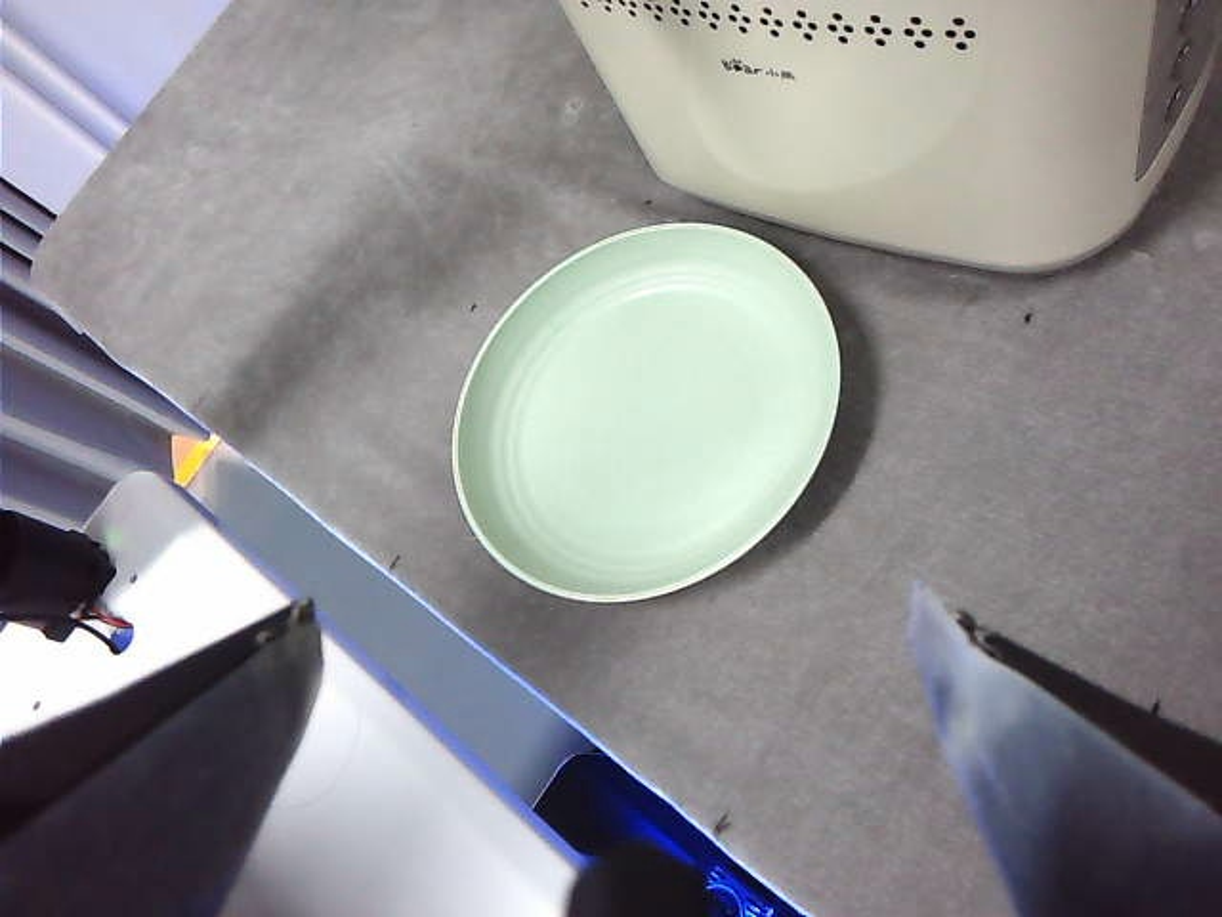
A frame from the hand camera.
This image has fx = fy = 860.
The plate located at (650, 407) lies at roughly 42.8 centimeters from the camera.
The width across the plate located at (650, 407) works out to 19.7 centimeters.
